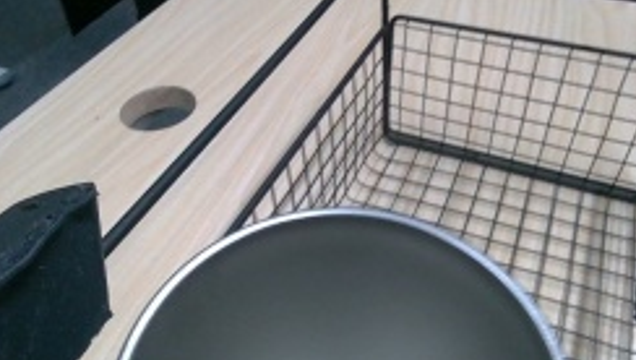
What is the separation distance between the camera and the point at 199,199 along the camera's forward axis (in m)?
0.308

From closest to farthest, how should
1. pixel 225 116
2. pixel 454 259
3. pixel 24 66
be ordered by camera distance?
pixel 454 259, pixel 225 116, pixel 24 66

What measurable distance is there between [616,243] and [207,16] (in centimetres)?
34.3

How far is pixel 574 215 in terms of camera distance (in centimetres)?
28.4

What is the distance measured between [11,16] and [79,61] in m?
0.480

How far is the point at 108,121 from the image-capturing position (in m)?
0.365

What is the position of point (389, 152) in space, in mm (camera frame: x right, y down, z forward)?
(41, -16, 325)

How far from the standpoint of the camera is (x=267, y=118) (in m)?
0.357

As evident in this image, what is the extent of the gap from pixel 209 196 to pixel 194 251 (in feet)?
0.124

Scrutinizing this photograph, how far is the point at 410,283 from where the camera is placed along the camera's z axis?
0.446ft

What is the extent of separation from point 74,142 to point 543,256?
0.277 m

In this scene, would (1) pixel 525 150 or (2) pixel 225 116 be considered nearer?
(2) pixel 225 116

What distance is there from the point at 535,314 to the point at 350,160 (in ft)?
0.699

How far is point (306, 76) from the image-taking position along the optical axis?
0.389 m

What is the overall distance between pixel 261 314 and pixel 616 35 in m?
0.379

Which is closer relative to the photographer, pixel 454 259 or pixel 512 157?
pixel 454 259

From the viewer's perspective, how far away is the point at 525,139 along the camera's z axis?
1.079ft

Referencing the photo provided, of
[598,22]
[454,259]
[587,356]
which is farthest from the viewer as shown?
[598,22]

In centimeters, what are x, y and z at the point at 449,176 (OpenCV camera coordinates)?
(7.2, -0.2, 30.9)

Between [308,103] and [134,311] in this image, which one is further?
[308,103]

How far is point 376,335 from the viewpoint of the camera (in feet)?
0.474

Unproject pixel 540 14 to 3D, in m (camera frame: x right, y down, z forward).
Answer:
(0.174, -0.129, 0.437)

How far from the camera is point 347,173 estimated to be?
1.026 ft
